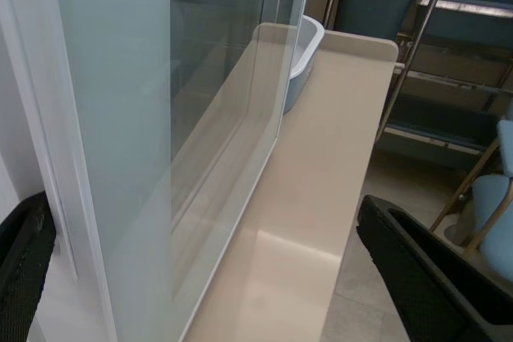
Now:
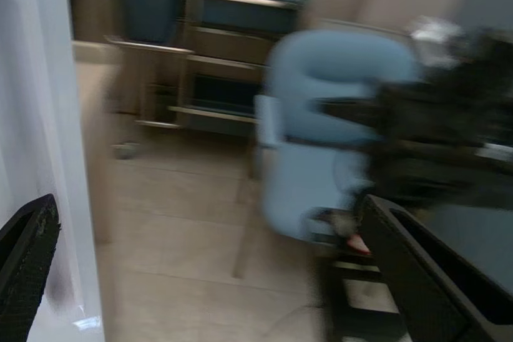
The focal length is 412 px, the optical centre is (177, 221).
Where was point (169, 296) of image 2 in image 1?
[343, 318]
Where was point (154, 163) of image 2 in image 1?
hidden
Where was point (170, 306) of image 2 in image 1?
[343, 329]
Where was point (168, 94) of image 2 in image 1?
hidden
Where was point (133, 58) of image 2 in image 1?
hidden
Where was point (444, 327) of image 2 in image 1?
on the gripper
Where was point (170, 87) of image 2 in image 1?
hidden
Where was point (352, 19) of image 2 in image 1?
out of view
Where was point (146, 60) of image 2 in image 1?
hidden
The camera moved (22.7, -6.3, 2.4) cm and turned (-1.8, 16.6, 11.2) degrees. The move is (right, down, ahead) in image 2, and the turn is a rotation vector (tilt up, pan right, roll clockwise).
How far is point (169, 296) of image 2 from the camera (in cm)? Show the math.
Match in image 1: (343, 318)
Lens distortion: small
Without the rotation = (343, 318) rotated by (1.8, -16.6, -11.2) degrees = (229, 278)
Shift in x = 229 - 169 = 60 px
Pixels from centre = 229 - 177 = 52 px
Depth = (focal length × move right - pixels from centre × move ahead) / shift = (412 × 22.7 - 52 × 2.4) / 60 = (9352.4 - 124.8) / 60 = 9227.6 / 60 = 153.8 cm
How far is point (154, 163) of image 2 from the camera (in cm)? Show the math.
Match in image 1: hidden, so can't triangulate
Estimated depth ≈ 203.8 cm
